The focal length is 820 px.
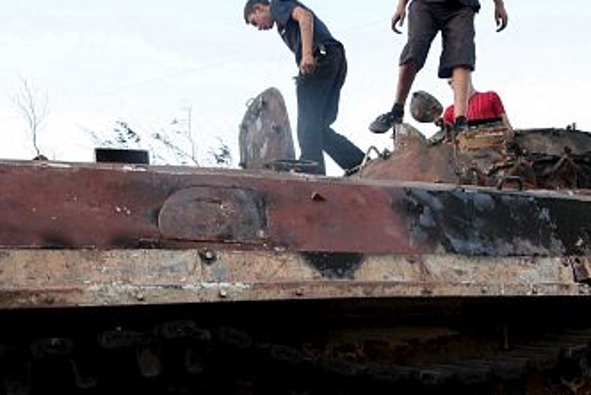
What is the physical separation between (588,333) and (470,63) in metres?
2.45

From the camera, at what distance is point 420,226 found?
345 cm

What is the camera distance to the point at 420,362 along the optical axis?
363cm

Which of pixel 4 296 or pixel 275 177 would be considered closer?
pixel 4 296

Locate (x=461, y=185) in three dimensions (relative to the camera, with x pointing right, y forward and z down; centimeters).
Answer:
(80, 396, -5)

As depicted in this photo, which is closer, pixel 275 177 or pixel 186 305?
pixel 186 305

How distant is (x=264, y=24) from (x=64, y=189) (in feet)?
11.5

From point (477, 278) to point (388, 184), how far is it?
1.84 ft

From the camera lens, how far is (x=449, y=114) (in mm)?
5758

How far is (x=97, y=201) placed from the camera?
2.86 m

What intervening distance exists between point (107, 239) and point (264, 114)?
219 cm

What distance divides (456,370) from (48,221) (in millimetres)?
1730

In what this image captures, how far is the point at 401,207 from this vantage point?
346 cm

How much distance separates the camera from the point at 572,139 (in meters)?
5.74

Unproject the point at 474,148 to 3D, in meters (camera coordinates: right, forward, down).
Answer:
(1.14, 5.30, -0.30)

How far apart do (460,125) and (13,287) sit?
3.80m

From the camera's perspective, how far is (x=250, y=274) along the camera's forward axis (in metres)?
2.82

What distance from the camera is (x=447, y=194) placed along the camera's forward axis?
3.64 meters

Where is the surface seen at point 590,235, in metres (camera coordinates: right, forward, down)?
(1.43, 3.98, 0.19)

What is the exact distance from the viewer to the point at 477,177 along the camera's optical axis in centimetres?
446
